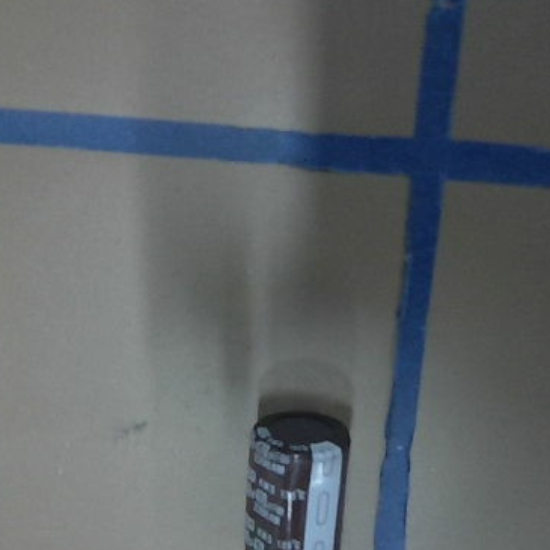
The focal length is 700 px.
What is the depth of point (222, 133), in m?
0.20
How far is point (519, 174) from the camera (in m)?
0.20
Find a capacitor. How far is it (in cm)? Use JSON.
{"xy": [297, 448], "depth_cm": 19.6}
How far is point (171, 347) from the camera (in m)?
0.22
